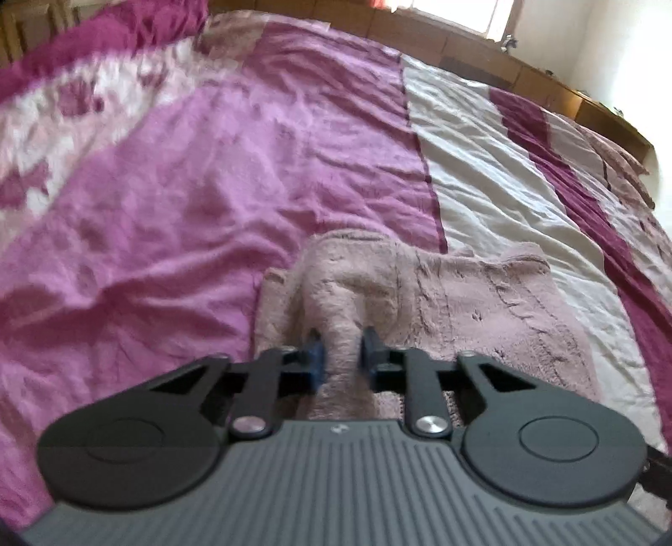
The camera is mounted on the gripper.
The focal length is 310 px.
the depth at the spot at pixel column 439, row 192?

36.8 centimetres

the depth at the spot at pixel column 415, row 292?

19.3 centimetres

the depth at the small pale pink knitted garment at pixel column 461, row 303?

20.0 centimetres

the depth at the bed cover at pixel column 167, row 189?

27.0 centimetres

the depth at the spot at pixel column 565, row 133?

71.0 centimetres

